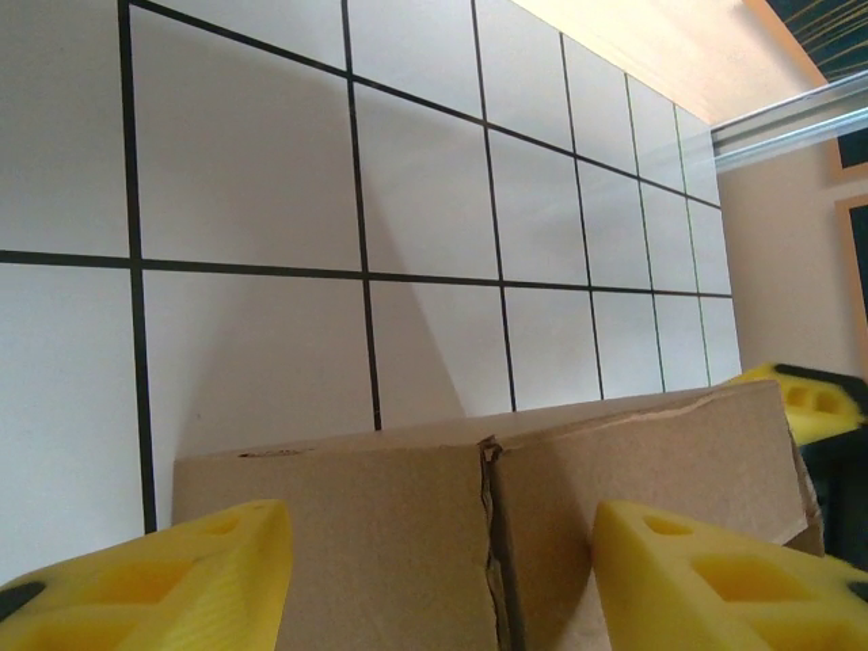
Depth of the paper box @ (475, 529) from the viewer?
Answer: About 3.3 inches
Lateral shift needed to align the end effector with the paper box @ (475, 529)?
Answer: Right: 0.2 inches
